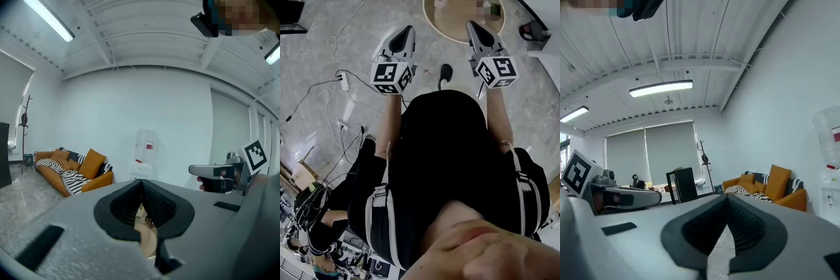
- How far does point (634, 127) lie from the point of view of this shot? Report lengths in centimeters. Roughly is fine. Don't use digits.
- three hundred fifty-one centimetres
- For point (756, 135) and point (797, 165), which is farther from the camera?
- point (756, 135)
- How far does point (797, 185) lie from the point of view of this shot? Report lengths in centimeters. Roughly is fine. Don't use digits.
- eighty-two centimetres
- Quick one: depth of point (667, 168)? Report lengths in centimeters. Roughly is fine. Don't use digits.
- three hundred thirty-four centimetres
- Point (797, 185) from point (667, 168), distance? Report lengths in centimeters. Roughly is fine. Don't use digits.
- three hundred thirty-six centimetres
- From where this photo was taken, how far away is point (815, 205)? Report lengths in centimeters. Roughly is fine. Don't use digits.
- fifty-seven centimetres
- Any idea how far point (634, 127) is from point (778, 142)? Report lengths in centimeters. Roughly is fine. Don't use digits.
- four hundred thirteen centimetres
- Range to point (778, 142)? Report lengths in centimeters. Roughly is fine. Don't use digits.
- one hundred eighteen centimetres
